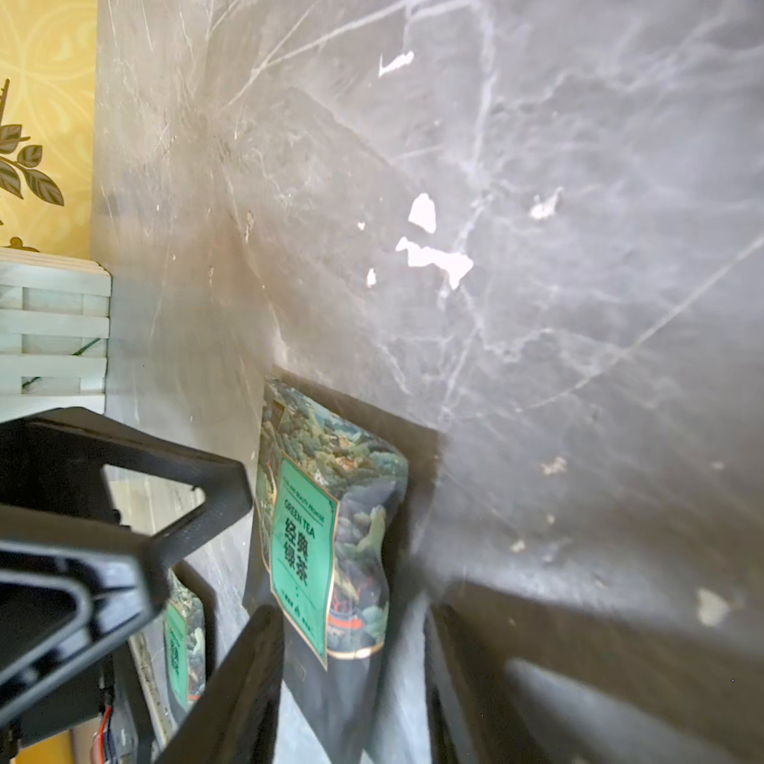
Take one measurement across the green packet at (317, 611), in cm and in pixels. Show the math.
True size ≈ 8.8 cm
Edges: (306, 718), (338, 416)
Apparent size = √((338 - 306)² + (718 - 416)²) = 304 px
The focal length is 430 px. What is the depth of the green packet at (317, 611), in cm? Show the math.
Distance from the camera = focal length · true size / apparent size = 430 · 8.8 / 304 = 12.4 cm
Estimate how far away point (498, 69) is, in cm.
8.9
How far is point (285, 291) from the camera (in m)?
0.15
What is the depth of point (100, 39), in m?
0.44
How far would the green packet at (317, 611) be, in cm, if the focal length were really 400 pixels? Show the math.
Distance from the camera = focal length · true size / apparent size = 400 · 8.8 / 304 = 11.6 cm
